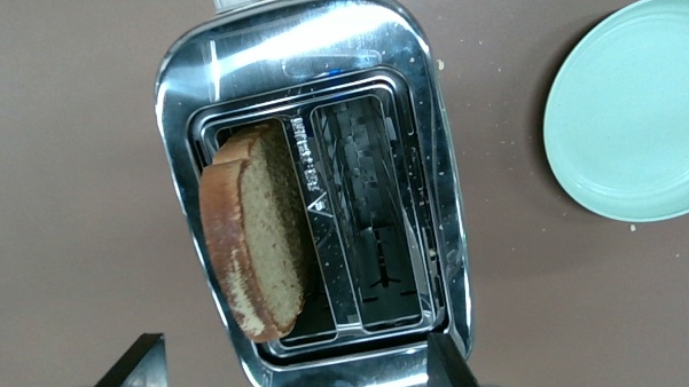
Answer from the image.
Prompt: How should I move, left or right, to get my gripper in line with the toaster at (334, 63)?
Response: Aligning the TCP with the toaster at (334, 63) requires a shift to the right.

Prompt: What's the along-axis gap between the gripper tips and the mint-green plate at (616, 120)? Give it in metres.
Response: Ignoring sideways offset, the mint-green plate at (616, 120) is ahead of the fingertips along the gripper's pointing direction by 0.246 metres.

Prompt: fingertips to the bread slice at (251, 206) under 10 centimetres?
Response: Yes

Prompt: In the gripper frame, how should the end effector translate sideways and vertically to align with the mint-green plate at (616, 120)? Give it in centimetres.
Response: The sideways and vertical offset from the gripper's axis to the mint-green plate at (616, 120) is 27.4 centimetres to the right and 9.0 centimetres up.

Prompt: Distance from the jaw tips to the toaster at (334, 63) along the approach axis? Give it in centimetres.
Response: In the gripper's forward direction, the gap from the tips to the toaster at (334, 63) measures 6.6 centimetres.

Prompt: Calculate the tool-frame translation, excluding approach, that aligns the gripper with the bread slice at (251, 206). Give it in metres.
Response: Aligning the claw with the bread slice at (251, 206) in the gripper frame takes 0.026 metres to the left and 0.042 metres up.

